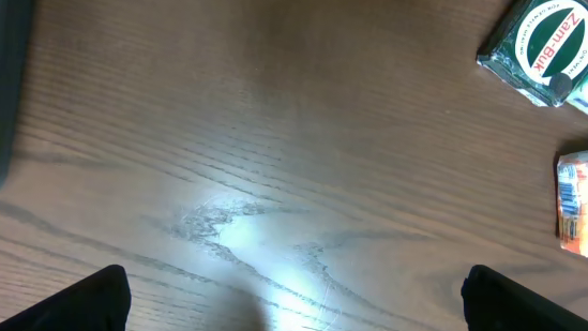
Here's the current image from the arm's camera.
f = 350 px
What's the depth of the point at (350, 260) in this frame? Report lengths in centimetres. 27.6 cm
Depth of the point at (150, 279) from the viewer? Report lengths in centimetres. 26.7 cm
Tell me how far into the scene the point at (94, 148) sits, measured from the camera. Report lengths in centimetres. 24.6 cm
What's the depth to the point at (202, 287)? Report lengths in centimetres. 27.1 cm
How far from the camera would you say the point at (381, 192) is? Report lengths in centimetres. 26.8 cm
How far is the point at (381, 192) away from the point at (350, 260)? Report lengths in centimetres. 6.0 cm
